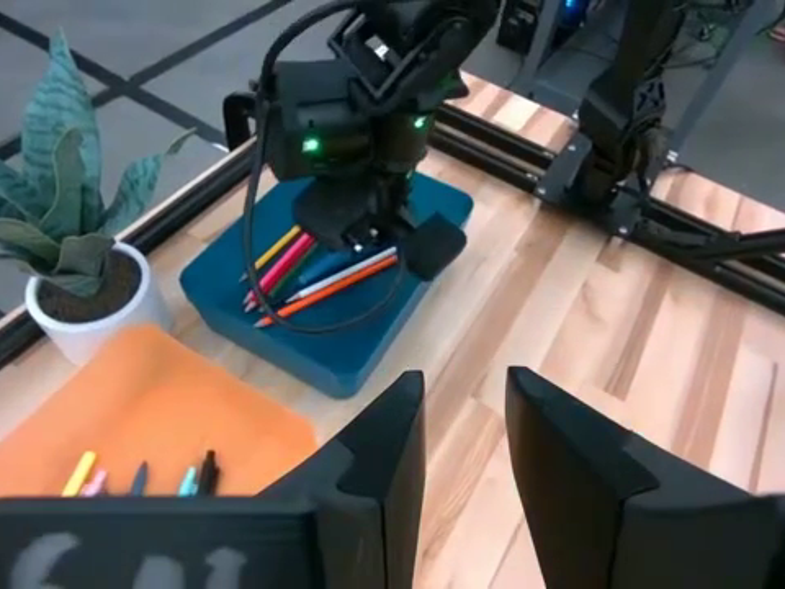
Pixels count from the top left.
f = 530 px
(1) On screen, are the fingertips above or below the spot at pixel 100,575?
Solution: Above
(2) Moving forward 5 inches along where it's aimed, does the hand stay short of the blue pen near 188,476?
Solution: Yep
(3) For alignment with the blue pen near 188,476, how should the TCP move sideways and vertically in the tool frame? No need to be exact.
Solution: Left by 8 inches / down by 9 inches
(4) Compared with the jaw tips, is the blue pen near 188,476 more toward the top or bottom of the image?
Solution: Bottom
